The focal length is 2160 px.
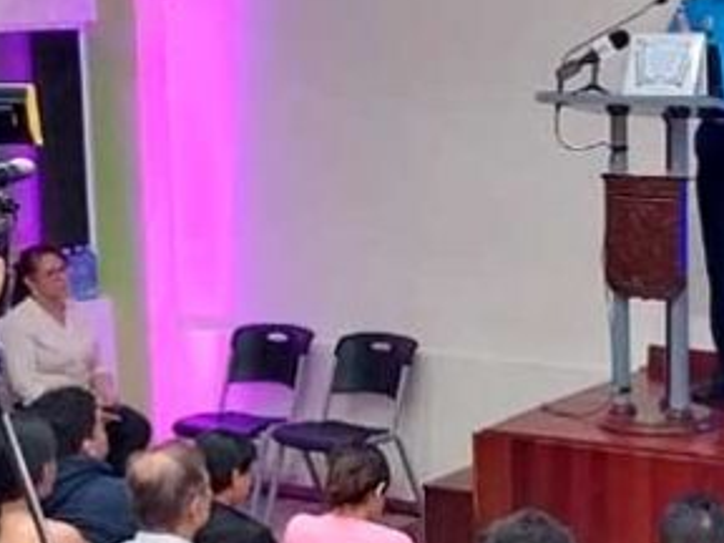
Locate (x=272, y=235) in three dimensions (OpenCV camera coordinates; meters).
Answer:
(-0.34, -0.14, 8.39)

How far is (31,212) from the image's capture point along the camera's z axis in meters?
8.19

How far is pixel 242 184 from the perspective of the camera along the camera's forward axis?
845 centimetres

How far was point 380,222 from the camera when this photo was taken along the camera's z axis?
8.14 m

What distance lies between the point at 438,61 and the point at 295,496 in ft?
5.76

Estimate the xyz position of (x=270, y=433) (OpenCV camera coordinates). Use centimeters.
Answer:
(-34, 59, 790)

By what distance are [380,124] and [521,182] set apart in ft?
2.09

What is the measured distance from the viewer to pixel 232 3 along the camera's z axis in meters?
8.35

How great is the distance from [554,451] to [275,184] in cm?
228

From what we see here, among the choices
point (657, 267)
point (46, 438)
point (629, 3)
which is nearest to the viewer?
point (46, 438)

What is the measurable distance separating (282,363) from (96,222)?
3.12 feet

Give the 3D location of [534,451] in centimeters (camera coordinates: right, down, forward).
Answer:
(52, 54, 651)

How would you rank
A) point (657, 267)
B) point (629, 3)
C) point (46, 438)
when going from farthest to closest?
point (629, 3) > point (657, 267) > point (46, 438)

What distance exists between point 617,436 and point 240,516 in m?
1.93

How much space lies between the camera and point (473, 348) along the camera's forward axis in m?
7.94

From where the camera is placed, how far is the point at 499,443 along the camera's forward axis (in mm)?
6591

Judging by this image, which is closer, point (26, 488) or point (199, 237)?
point (26, 488)

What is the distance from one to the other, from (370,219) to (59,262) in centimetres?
133

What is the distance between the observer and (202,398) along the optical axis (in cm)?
857

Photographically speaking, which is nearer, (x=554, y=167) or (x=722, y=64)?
(x=722, y=64)

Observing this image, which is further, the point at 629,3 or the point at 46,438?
the point at 629,3

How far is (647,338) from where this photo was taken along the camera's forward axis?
24.6ft

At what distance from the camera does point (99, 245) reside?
8490mm
